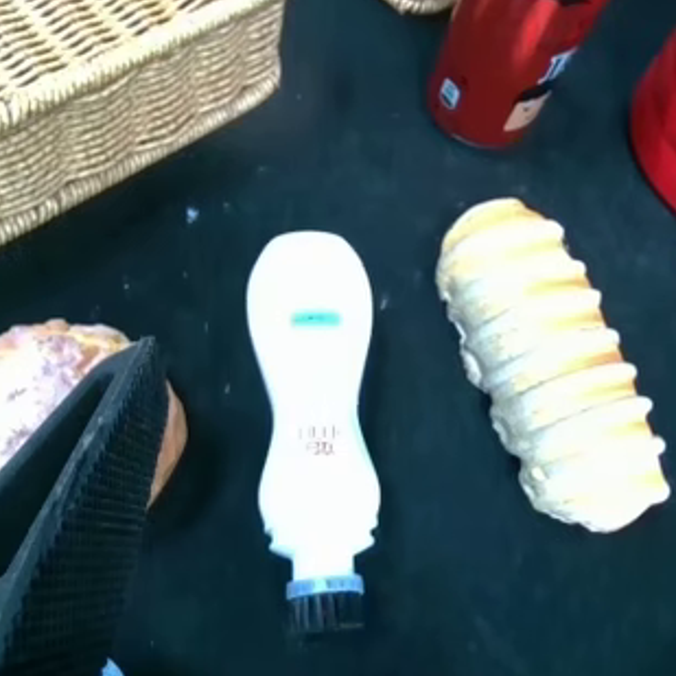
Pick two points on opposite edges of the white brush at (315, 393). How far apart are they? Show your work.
Actual span ≈ 14.7 cm
Opposite edges: (305, 233), (330, 630)
Span in pixels = sqrt((330 - 305)^2 + (630 - 233)^2) = 398 px
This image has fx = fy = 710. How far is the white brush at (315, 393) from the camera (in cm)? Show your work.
Distance = focal length * actual span / span in pixels = 710 * 14.7 / 398 = 26.2 cm
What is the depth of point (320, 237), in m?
0.278
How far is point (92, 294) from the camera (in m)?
0.284
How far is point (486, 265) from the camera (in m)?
0.293
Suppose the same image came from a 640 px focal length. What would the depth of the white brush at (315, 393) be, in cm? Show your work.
Distance = focal length * actual span / span in pixels = 640 * 14.7 / 398 = 23.6 cm
